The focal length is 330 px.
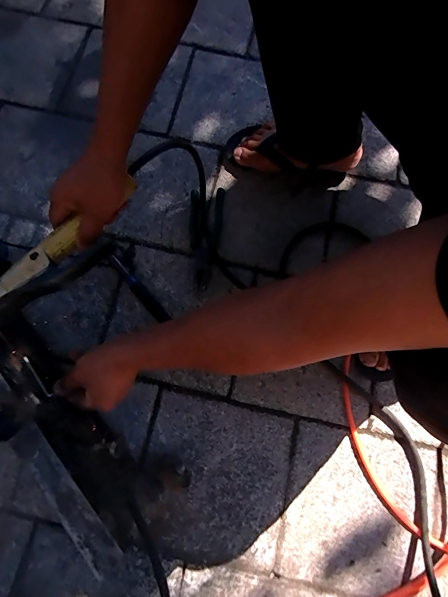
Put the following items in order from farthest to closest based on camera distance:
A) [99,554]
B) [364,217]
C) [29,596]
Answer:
[364,217], [29,596], [99,554]

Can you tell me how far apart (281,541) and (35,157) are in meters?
0.864

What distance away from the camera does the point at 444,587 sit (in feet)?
1.733

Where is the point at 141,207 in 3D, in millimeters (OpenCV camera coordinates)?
(-169, -186, 684)

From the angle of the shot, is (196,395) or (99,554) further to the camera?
(196,395)

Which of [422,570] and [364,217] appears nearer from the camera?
[422,570]

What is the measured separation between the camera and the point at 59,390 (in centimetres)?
48.8

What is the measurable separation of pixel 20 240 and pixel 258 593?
2.456 feet

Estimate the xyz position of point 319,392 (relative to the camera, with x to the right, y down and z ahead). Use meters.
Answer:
(0.172, 0.169, 0.601)

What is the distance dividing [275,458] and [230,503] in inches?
4.11

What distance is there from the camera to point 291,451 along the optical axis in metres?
0.582

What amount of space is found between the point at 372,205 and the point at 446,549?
24.29 inches

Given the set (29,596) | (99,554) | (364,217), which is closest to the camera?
(99,554)

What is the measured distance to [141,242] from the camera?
67.1cm

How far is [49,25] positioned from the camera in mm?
776

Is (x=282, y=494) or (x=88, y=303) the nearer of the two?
(x=282, y=494)

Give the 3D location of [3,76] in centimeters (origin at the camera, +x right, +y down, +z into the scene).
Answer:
(-48.9, -49.3, 74.2)

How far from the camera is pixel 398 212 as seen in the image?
686 millimetres

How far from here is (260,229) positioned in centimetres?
67.6

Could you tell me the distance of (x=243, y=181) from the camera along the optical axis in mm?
701

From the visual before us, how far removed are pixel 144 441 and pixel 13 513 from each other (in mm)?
234

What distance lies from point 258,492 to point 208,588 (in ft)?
0.514

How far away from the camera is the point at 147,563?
1.753 feet
